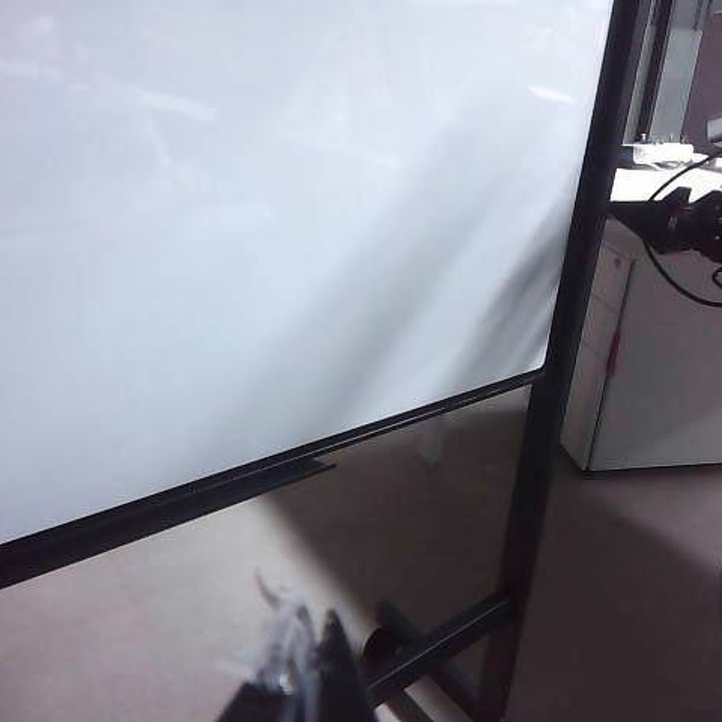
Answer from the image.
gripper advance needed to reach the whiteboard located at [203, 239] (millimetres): 366
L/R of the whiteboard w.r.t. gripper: left
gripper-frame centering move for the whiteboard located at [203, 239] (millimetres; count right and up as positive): (-109, -67)
